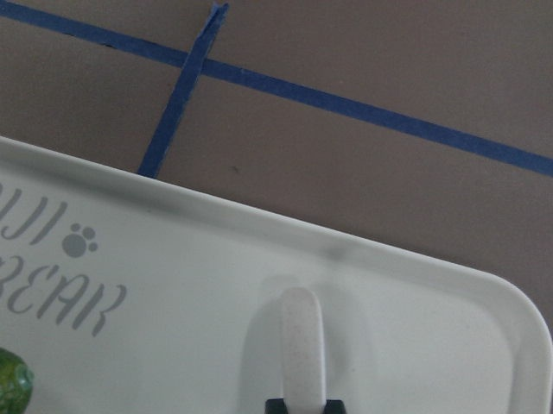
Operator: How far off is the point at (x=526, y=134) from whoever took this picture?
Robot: 0.210 meters
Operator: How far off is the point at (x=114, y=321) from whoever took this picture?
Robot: 0.176 meters
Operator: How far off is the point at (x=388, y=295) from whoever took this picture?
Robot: 0.183 meters
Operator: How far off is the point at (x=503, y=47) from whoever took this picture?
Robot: 0.225 meters
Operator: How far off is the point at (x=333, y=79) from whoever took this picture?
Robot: 0.215 meters
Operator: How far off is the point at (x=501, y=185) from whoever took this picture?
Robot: 0.202 meters
